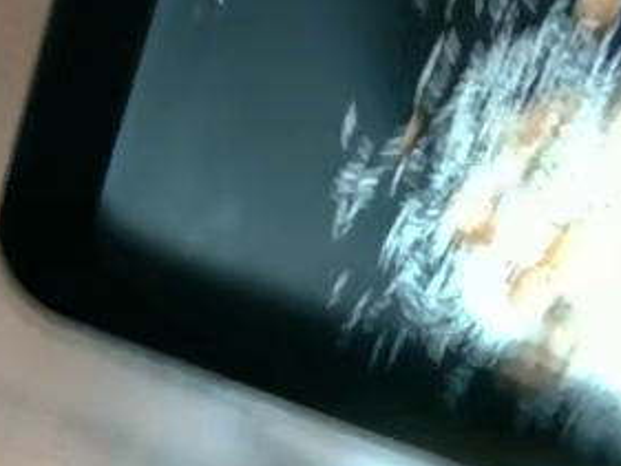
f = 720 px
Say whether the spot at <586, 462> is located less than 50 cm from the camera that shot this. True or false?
True.
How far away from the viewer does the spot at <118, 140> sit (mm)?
242 mm.
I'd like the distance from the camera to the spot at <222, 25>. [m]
0.229 m.
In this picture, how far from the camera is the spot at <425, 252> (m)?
0.231 m.
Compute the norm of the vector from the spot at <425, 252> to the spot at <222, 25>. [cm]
9.5 cm.
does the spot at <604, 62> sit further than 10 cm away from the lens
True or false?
True.
